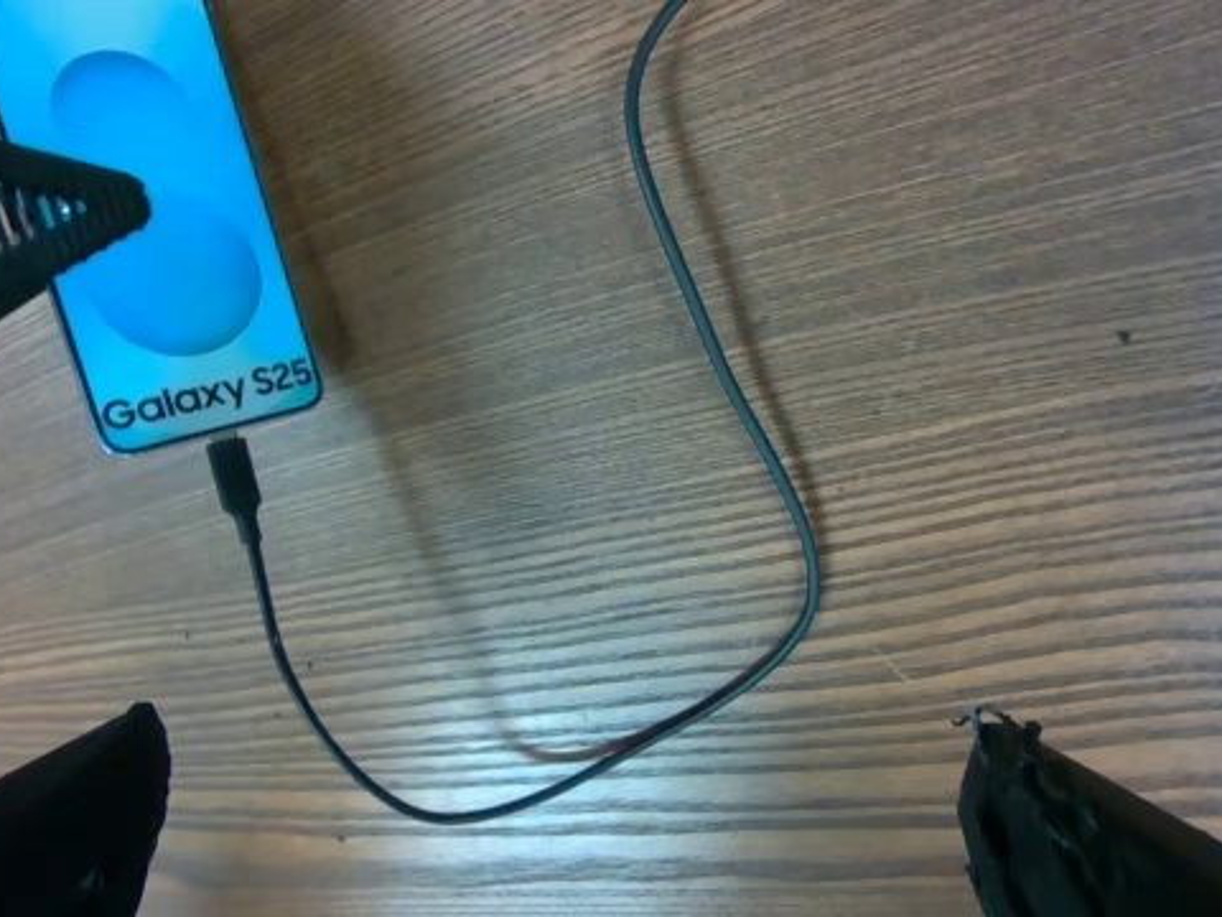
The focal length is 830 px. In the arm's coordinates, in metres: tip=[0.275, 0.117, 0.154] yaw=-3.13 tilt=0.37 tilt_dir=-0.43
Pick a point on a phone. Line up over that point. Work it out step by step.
Phone: at (103, 67)
Where the gripper would land: (752, 433)
Gap right in the picture ≈ -0.195 m
Gap up in the picture ≈ 0.104 m
Picture right, in the arm's axes = (cos(yaw), sin(yaw)) = (cos(-3.13), sin(-3.13)) = (-1.000, -0.012)
Picture up, in the arm's axes = (-sin(yaw), cos(yaw)) = (0.012, -1.000)
Move = gap right × picture right + gap up × picture up = -0.195 × (-1.000, -0.012) + 0.104 × (0.012, -1.000) = (0.196, -0.102) m
Goal = tip + move = (0.275, 0.117) + (0.196, -0.102) = (0.471, 0.015) m
Distance to move = √(0.196² + (-0.102)²) = 0.221 m
Lined up before the move (within 0.02 m)? 0.221 ≥ 0.02, so no
